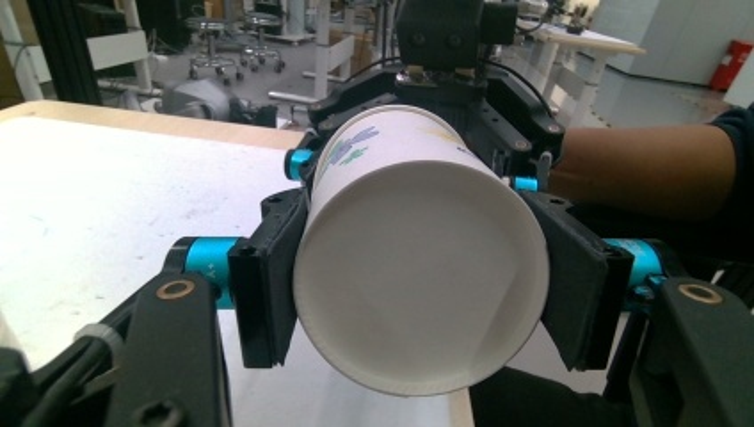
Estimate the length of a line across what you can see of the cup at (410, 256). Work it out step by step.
Real size ≈ 5.2 cm
Opposite edges: (318, 347), (495, 175)
Size in pixels = √((495 - 318)² + (347 - 175)²) = 247 px
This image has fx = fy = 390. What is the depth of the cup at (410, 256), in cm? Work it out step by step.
Distance = focal length × real size / size in pixels = 390 × 5.2 / 247 = 8.2 cm
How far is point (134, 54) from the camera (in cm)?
224.0
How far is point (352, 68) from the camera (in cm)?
326.4
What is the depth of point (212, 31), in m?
3.195
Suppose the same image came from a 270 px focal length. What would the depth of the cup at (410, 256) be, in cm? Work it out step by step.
Distance = focal length × real size / size in pixels = 270 × 5.2 / 247 = 5.7 cm
